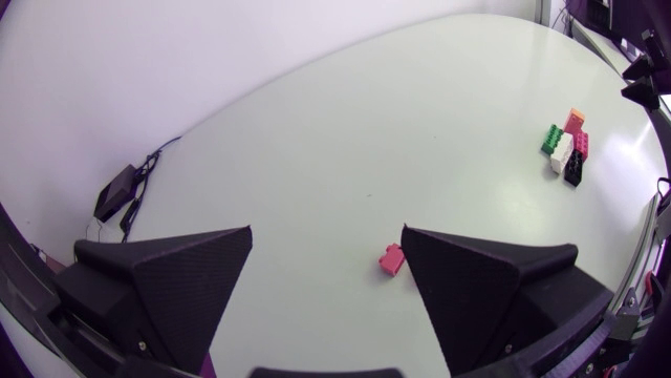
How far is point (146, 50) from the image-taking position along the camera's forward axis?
0.44 meters

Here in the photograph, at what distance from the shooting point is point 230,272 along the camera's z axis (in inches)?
3.35

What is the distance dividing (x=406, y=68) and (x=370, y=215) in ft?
1.24

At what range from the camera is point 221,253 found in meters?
0.08

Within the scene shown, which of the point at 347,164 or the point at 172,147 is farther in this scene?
the point at 172,147

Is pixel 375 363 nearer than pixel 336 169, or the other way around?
pixel 375 363

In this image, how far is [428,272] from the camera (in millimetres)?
82

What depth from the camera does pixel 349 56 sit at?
61.6 centimetres

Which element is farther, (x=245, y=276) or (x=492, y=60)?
(x=492, y=60)

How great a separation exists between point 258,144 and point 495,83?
54.3 centimetres

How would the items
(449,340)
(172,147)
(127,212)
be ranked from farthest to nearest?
(172,147), (127,212), (449,340)

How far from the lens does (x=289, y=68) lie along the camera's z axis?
2.174ft

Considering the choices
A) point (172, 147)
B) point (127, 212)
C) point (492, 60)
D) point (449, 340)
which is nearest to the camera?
point (449, 340)

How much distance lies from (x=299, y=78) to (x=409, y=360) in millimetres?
656

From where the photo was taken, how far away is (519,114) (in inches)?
13.13

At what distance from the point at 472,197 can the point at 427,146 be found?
11.6cm

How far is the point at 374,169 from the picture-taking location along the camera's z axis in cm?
37.0

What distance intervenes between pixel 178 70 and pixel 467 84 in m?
0.72

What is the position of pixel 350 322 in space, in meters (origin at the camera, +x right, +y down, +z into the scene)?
(0.032, 0.185, 0.247)

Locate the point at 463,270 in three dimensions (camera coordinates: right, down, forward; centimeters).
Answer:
(4.4, 3.1, 6.1)

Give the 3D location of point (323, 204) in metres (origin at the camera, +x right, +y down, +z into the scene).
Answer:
(-0.001, 0.051, 0.361)

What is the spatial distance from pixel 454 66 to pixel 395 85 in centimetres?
16.6

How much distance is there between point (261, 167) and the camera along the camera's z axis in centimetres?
45.3
